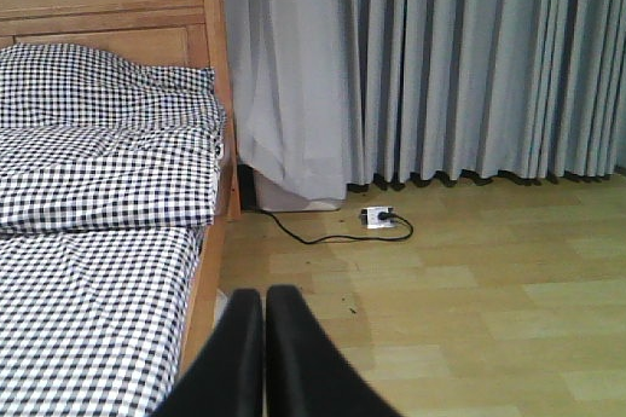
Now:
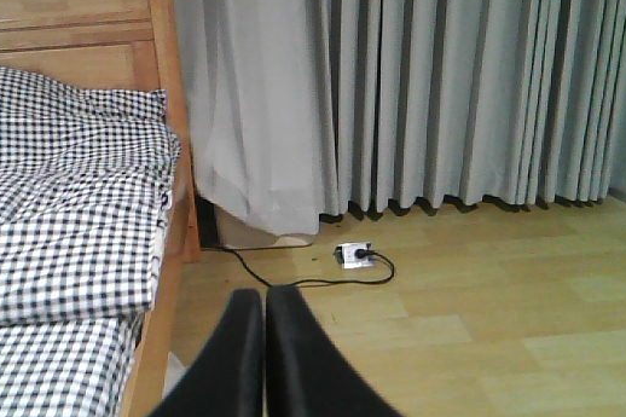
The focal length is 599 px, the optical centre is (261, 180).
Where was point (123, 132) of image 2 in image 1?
[180, 100]
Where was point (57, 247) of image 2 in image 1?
[139, 174]
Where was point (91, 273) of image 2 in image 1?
[166, 193]
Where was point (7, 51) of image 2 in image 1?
[82, 32]
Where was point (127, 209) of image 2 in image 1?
[190, 151]
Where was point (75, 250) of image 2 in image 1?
[153, 177]
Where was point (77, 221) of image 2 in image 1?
[153, 158]
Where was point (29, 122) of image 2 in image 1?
[102, 91]
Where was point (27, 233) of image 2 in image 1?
[116, 164]
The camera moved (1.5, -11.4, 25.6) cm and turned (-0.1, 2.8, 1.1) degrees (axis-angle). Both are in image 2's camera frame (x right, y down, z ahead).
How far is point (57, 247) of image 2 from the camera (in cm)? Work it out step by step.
Same point in image 1: (139, 174)
Lens distortion: small
Corrected for the turn = (139, 174) rotated by (0.1, -2.8, -1.1) degrees = (108, 176)
Shift in y = 176 - 247 = -71 px
Pixels from centre = 176 - 180 = -4 px
Depth = (focal length × move down - pixels from centre × move ahead) / shift = (599 × (-11.4) - (-4) × 25.6) / (-71) = (-6828.6 - (-102.4)) / (-71) = -6726.2 / (-71) = 94.7 cm
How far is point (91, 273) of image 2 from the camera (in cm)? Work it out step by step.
Same point in image 1: (166, 193)
Lens distortion: small
Corrected for the turn = (166, 193) rotated by (0.1, -2.8, -1.1) degrees = (136, 194)
Shift in y = 194 - 273 = -79 px
Pixels from centre = 194 - 180 = 14 px
Depth = (focal length × move down - pixels from centre × move ahead) / shift = (599 × (-11.4) - 14 × 25.6) / (-79) = (-6828.6 - 358.4) / (-79) = -7187 / (-79) = 91.0 cm
